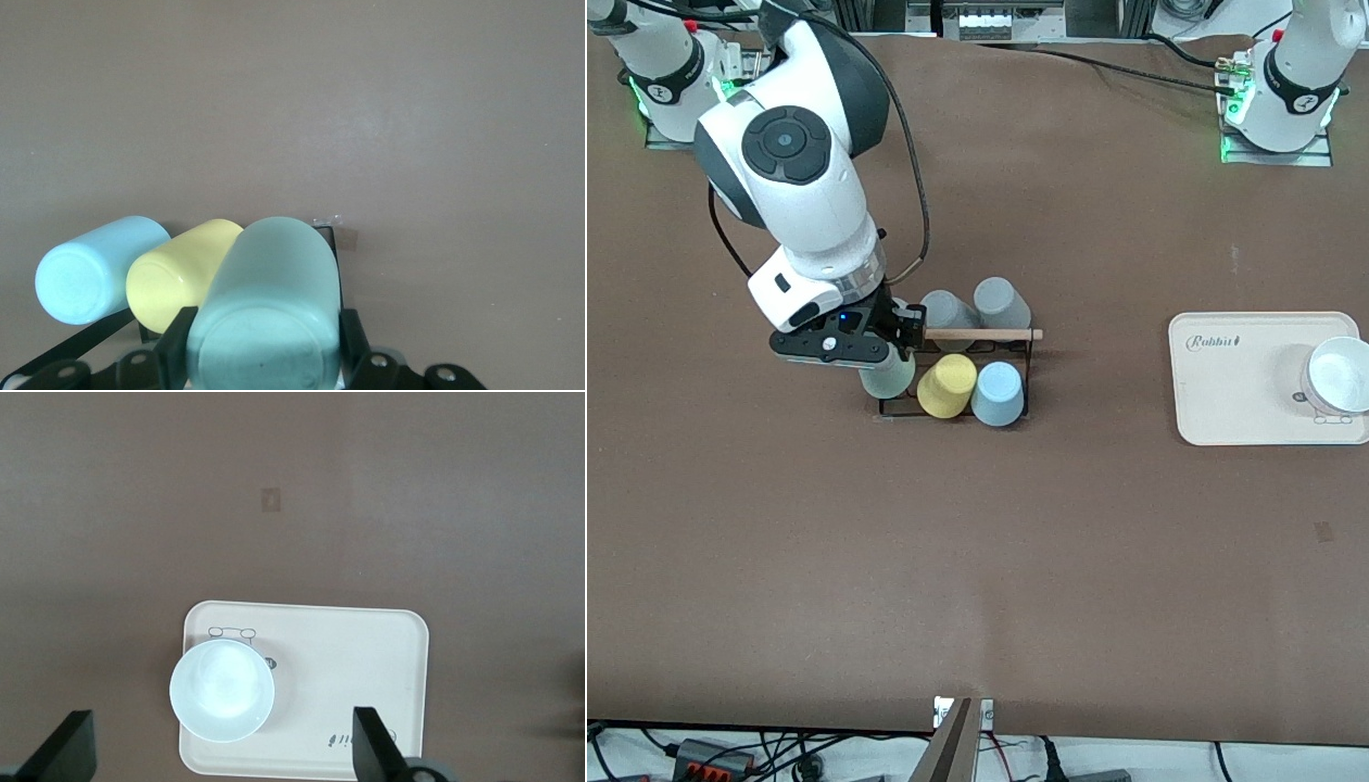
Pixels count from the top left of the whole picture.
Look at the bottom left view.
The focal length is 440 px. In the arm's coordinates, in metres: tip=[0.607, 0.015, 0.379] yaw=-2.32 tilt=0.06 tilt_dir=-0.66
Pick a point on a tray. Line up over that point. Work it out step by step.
Tray: at (362, 671)
Where the gripper would land: (247, 592)
Offset right in the image ≈ 0.143 m
Offset up in the image ≈ -0.104 m
Image right, in the arm's axes = (cos(yaw), sin(yaw)) = (cos(-2.32), sin(-2.32)) = (-0.681, -0.732)
Image up, in the arm's axes = (-sin(yaw), cos(yaw)) = (0.732, -0.681)
Move = offset right · image right + offset up · image up = 0.143 · (-0.681, -0.732) + (-0.104) · (0.732, -0.681) = (-0.174, -0.034) m
Goal = tip + move = (0.607, 0.015) + (-0.174, -0.034) = (0.433, -0.019) m
Distance to move = √((-0.174)² + (-0.034)²) = 0.177 m
Lined up already (within 0.02 m)? 0.177 ≥ 0.02, so no
